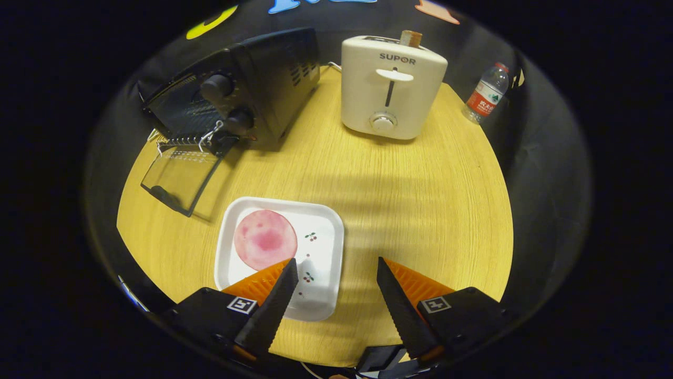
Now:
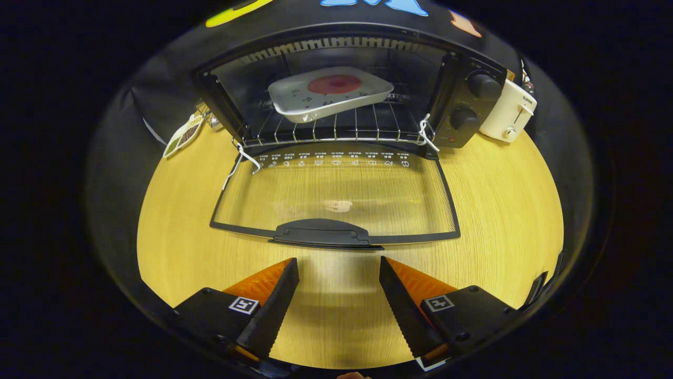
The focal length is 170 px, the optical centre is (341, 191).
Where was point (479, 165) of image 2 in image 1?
[292, 156]
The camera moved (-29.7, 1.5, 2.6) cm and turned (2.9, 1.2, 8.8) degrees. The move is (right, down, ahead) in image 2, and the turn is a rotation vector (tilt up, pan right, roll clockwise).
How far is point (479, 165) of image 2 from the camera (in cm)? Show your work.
Match in image 1: (292, 156)
Lens distortion: too large to triangulate
Estimated depth ≈ 19.7 cm
